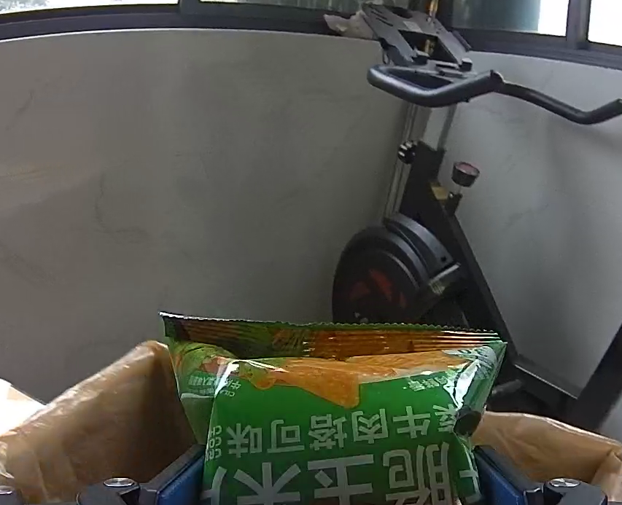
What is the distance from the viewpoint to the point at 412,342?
142mm

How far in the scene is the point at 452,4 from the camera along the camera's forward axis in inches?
60.14

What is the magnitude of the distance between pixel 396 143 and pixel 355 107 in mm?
174

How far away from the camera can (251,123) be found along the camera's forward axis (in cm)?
133.1

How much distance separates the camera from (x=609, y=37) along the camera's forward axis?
113.1 cm

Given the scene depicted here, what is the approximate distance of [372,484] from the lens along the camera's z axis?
106 mm

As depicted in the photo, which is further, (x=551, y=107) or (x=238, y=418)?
(x=551, y=107)

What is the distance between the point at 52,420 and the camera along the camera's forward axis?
25.8 centimetres

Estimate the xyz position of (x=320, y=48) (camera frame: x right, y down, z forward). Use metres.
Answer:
(0.019, -0.531, 1.346)

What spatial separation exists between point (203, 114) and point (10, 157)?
461 mm

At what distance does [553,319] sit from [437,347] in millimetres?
1195

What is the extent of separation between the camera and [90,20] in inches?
45.71

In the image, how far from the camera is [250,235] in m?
1.425

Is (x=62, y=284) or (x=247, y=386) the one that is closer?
(x=247, y=386)

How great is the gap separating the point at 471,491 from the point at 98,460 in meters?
0.242

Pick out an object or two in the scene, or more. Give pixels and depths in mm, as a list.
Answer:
- brown paper bag (76, 439): 266 mm
- green chip bag (339, 432): 113 mm

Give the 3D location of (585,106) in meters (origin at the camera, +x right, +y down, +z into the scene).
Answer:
(0.587, -0.337, 1.056)
